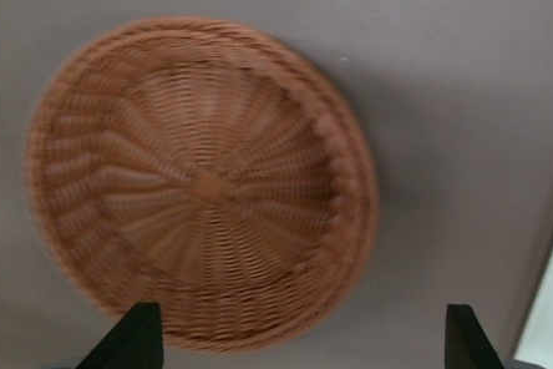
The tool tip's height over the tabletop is 0.276 m.
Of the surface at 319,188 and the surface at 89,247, the surface at 89,247 is higher.
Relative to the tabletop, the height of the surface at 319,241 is 0.018 m.
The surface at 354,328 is 0.000 m above the tabletop.
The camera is 0.418 m above the tabletop.
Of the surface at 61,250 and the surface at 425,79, the surface at 61,250 is higher.
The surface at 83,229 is 0.034 m above the tabletop.
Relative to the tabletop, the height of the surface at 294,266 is 0.018 m.
